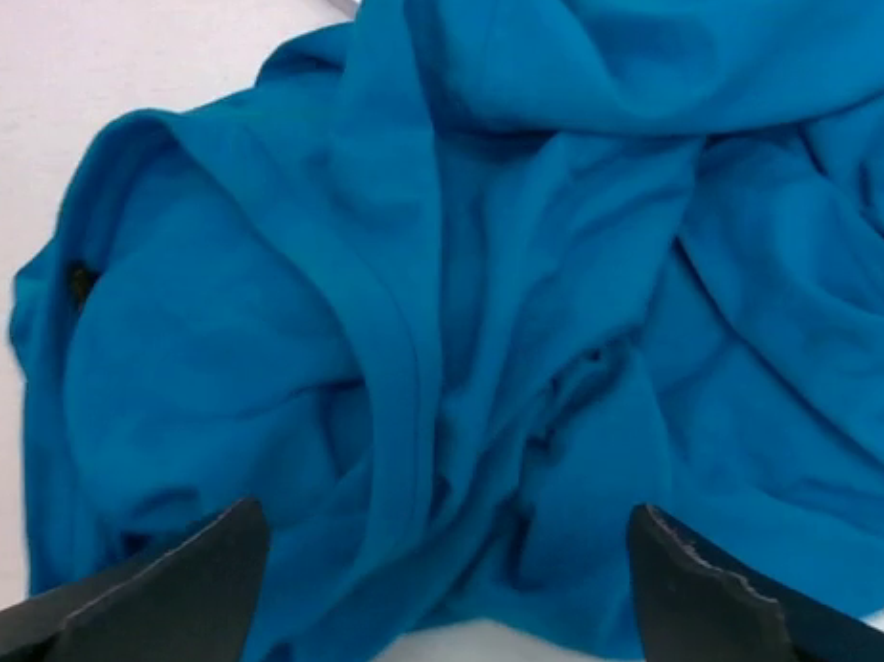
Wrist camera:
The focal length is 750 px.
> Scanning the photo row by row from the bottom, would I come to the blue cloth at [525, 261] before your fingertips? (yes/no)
no
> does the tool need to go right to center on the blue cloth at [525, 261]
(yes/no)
yes
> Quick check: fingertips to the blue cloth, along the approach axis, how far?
75 mm
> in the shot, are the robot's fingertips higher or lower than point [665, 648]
higher
